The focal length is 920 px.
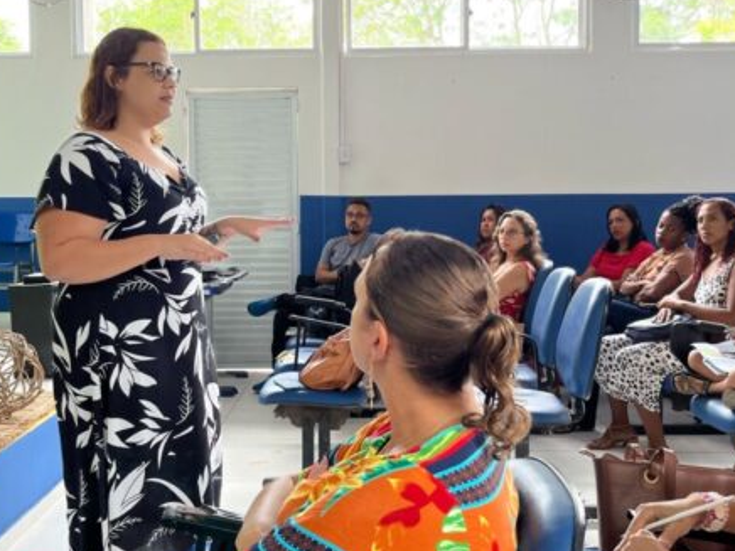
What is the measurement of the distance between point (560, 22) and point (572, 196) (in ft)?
4.62

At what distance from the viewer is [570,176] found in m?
7.45

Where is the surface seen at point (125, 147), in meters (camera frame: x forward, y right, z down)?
(1.84, -0.49, -0.26)

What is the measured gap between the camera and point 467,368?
1.19 metres

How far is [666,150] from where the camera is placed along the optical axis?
24.5 feet

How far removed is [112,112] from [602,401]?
4282 mm

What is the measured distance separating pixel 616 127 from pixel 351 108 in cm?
213

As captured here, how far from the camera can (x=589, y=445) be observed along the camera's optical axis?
4452 mm

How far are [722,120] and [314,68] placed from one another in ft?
10.8

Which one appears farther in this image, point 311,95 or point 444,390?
point 311,95

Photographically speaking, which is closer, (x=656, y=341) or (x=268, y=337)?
(x=656, y=341)

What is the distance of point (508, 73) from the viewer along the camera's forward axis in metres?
7.39

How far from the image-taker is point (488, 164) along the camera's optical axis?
7.45m

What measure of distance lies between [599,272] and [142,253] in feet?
16.2

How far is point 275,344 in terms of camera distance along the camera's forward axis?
19.0 feet

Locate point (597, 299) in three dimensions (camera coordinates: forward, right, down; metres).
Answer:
(3.31, 0.82, 0.08)

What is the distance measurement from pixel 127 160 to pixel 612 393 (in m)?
3.11

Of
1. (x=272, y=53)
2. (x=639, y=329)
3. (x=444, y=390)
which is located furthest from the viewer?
(x=272, y=53)

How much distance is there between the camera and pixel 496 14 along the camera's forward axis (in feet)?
24.3

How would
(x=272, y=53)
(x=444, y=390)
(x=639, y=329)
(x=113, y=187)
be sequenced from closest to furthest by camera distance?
(x=444, y=390) → (x=113, y=187) → (x=639, y=329) → (x=272, y=53)

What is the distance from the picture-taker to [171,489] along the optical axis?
1.84m

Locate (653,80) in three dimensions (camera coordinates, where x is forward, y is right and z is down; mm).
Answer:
(7418, 2277, -1564)
